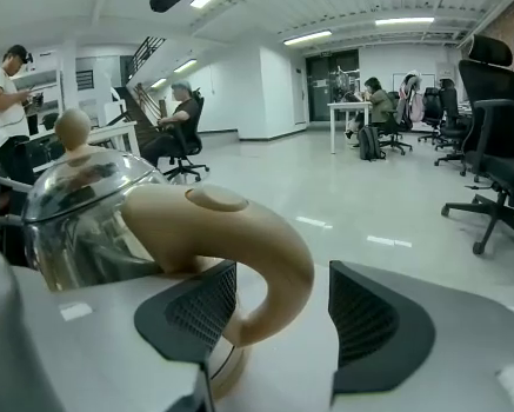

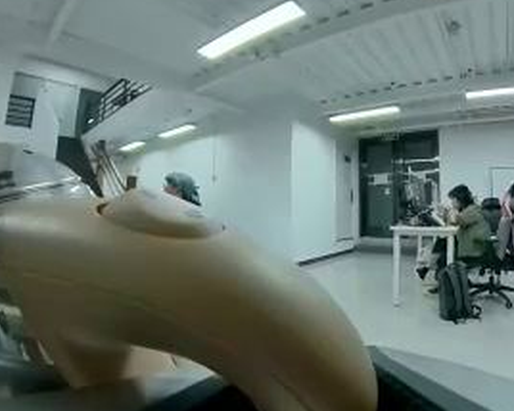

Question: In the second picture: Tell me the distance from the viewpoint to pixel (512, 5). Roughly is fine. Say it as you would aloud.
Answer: six feet

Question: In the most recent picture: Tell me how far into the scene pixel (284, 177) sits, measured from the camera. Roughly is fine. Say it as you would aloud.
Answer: fifteen feet

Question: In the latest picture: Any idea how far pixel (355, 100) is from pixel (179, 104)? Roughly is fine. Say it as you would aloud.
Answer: ten feet

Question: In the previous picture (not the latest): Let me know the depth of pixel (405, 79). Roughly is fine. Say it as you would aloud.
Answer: five feet

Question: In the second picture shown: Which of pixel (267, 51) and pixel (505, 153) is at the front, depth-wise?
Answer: pixel (267, 51)

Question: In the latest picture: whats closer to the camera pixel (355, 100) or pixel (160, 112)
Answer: pixel (355, 100)

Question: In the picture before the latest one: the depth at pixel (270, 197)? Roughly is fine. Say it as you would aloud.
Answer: five feet

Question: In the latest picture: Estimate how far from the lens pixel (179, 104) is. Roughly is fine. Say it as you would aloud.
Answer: seventeen feet

